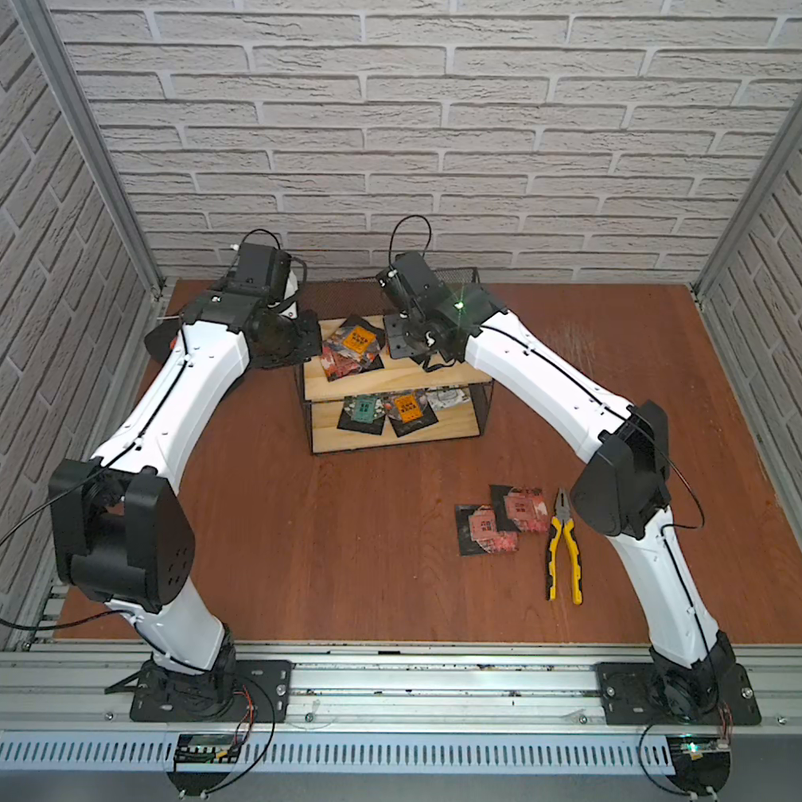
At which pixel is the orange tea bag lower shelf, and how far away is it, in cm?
(408, 411), 100.3 cm
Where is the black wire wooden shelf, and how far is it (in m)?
(355, 395), 0.863 m
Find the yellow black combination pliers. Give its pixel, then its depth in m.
(558, 531), 0.881 m
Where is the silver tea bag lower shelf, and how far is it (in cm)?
(442, 397), 102.6 cm
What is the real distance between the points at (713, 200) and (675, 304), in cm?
21.8
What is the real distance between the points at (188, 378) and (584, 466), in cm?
39.4
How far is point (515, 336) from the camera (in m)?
0.62
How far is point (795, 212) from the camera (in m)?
0.99
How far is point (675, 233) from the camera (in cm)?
116.5
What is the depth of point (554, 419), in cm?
59.4
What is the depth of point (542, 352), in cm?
61.1
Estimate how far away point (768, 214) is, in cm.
106.8
